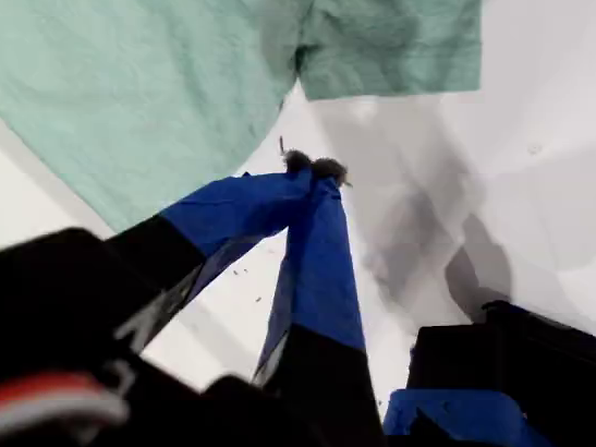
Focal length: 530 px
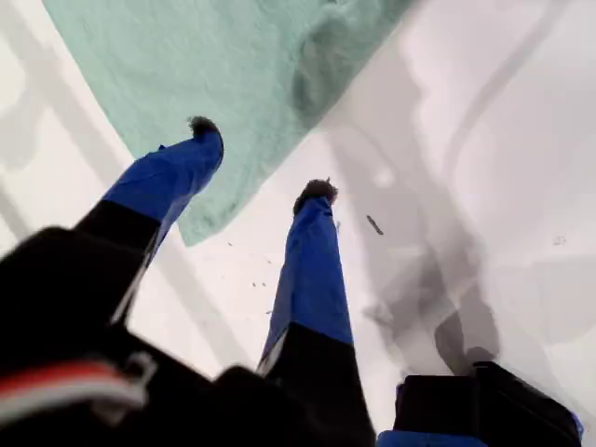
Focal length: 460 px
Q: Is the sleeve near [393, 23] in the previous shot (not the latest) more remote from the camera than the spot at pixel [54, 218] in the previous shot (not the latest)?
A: no
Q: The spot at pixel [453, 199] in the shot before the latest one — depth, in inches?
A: 11.1
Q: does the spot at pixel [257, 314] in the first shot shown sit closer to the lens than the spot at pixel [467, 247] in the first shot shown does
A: no
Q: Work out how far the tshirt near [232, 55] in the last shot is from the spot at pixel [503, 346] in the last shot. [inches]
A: 9.8
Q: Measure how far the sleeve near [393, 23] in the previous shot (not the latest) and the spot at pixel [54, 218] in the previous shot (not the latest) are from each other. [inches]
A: 11.3
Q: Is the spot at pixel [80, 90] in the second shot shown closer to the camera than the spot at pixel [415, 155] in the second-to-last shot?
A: no
